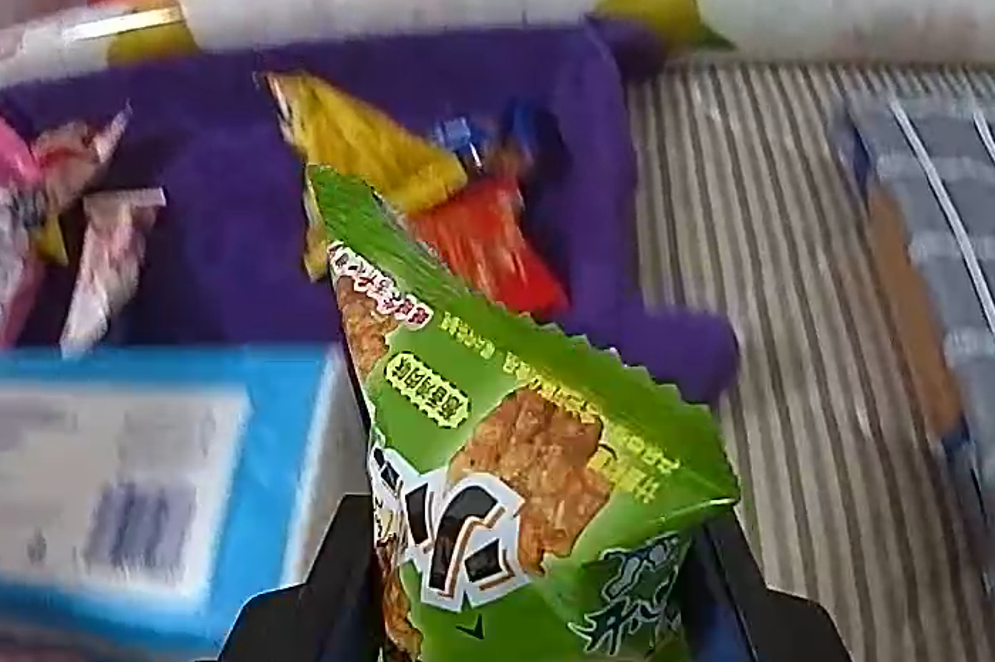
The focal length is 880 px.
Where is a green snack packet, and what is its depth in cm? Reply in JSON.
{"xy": [546, 483], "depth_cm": 8.5}
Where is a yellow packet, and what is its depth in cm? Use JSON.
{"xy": [333, 129], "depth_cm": 32.3}
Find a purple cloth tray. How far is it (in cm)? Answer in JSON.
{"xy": [222, 277], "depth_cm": 34.1}
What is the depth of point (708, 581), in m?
0.094
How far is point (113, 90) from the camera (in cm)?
40.6
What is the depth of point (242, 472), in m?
0.212
